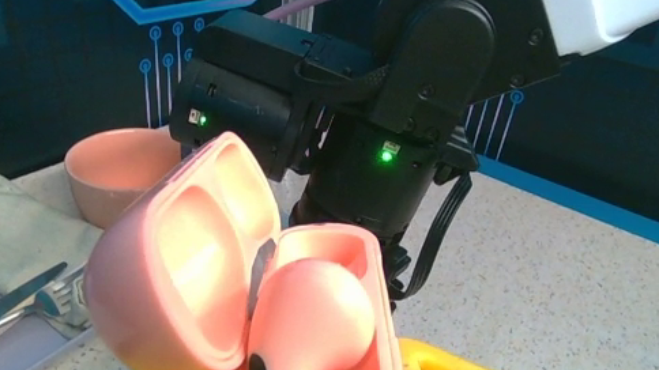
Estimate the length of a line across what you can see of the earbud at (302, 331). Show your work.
Real size ~ 1.4 cm
Edges: (249, 331), (373, 331)
Size in pixels = 373 - 249 = 124 px
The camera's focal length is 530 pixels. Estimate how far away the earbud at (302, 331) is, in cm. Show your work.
Distance = focal length * real size / size in pixels = 530 * 1.4 / 124 = 6.0 cm
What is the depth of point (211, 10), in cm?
72.7
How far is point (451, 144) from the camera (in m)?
0.244
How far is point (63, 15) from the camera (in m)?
0.561
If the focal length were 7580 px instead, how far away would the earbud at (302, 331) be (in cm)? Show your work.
Distance = focal length * real size / size in pixels = 7580 * 1.4 / 124 = 85.6 cm
